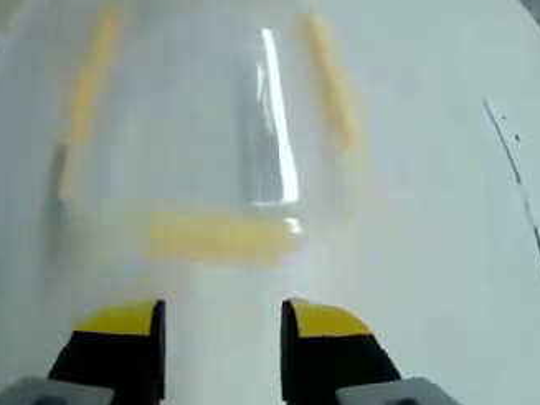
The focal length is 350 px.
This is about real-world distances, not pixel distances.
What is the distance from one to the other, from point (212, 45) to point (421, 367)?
0.318 m

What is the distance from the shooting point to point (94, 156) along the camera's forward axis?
0.715 ft

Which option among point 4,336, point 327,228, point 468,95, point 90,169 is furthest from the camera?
point 468,95

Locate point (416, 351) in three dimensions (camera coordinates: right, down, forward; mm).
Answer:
(106, 108, 218)

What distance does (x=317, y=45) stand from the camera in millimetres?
331

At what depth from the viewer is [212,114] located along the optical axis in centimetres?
25.9

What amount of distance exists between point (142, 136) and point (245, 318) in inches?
5.64

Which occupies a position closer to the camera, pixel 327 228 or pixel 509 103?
pixel 327 228

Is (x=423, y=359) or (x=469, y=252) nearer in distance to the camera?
(x=423, y=359)

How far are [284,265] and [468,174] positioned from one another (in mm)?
216

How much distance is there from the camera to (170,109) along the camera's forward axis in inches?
9.86

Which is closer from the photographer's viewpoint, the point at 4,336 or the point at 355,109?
the point at 4,336

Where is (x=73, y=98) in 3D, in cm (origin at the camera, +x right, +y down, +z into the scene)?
(-15.2, -7.8, 23.2)

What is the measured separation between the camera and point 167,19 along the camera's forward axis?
29.6cm

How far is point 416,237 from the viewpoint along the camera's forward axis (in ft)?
0.848

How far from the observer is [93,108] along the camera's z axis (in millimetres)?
233

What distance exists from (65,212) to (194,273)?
0.092m

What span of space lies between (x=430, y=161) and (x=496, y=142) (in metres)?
0.133

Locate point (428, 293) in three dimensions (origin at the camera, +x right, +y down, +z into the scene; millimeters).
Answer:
(121, 71, 240)

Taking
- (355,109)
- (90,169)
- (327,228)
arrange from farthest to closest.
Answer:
(355,109)
(327,228)
(90,169)

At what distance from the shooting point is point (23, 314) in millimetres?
161

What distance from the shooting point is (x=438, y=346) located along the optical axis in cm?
22.3

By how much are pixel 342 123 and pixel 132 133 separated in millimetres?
172
